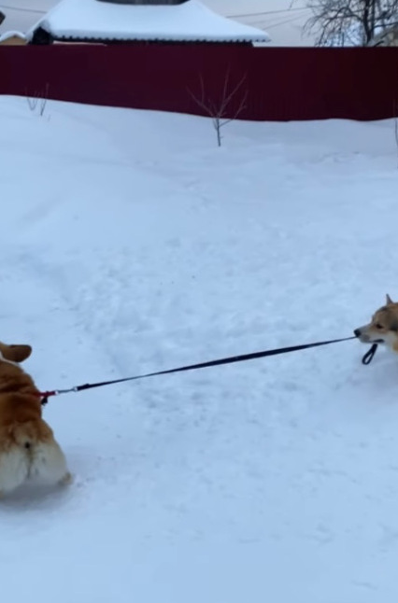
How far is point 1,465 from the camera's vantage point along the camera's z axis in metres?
3.56

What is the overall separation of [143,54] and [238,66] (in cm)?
180

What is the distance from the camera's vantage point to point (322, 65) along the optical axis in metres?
15.6

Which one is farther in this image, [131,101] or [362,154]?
[131,101]

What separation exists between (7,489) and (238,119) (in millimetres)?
12743

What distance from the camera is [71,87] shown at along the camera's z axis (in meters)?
14.7

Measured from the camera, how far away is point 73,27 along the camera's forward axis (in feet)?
89.1

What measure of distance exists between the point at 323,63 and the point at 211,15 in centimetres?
1581

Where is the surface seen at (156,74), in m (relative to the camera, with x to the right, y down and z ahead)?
(-0.78, -4.17, 14.97)

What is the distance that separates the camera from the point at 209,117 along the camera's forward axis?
49.7 feet

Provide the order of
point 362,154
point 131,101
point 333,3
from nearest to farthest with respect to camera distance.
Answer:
point 362,154, point 131,101, point 333,3

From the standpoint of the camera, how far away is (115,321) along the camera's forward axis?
5.99 m

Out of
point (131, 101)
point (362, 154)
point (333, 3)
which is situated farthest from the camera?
point (333, 3)

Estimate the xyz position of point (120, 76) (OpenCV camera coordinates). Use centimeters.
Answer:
(-143, -409, 1484)

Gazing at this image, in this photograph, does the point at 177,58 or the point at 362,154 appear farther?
the point at 177,58

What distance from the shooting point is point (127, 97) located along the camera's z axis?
15.0 metres

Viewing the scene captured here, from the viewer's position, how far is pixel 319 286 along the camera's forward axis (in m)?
6.13

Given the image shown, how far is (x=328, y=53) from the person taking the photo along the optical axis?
15.5m

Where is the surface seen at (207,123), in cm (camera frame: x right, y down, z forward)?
(16, -315, 1444)

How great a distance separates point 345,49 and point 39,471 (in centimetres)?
1349

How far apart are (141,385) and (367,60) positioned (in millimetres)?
12367

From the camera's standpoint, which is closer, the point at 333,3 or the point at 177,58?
the point at 177,58

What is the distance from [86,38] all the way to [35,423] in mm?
25351
